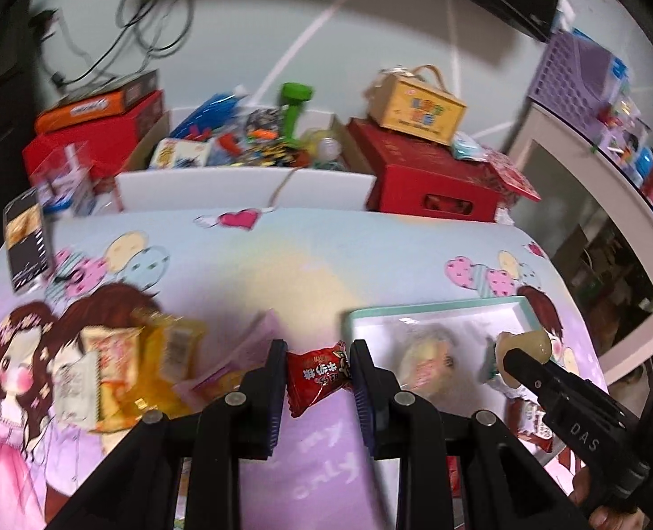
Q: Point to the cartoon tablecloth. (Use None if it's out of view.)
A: <317, 256>
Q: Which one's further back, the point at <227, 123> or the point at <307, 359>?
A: The point at <227, 123>.
